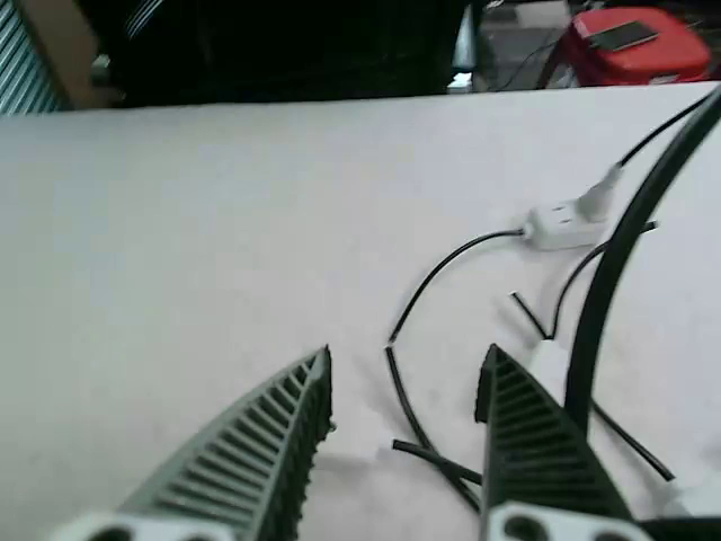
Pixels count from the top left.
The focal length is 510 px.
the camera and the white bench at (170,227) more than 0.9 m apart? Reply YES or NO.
NO
